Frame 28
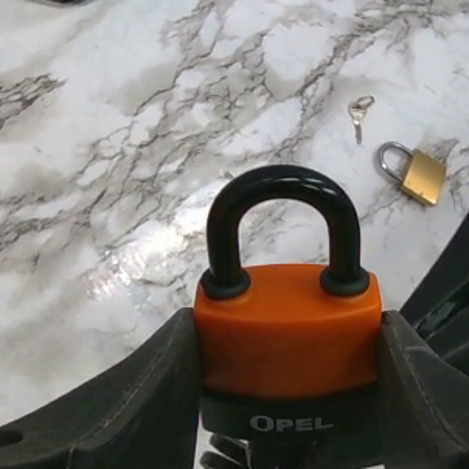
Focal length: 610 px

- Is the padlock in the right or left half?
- right
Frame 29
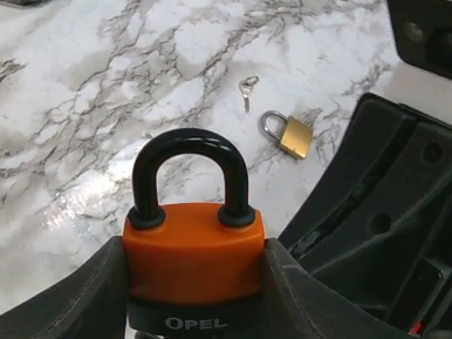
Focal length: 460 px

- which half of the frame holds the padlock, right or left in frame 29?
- right
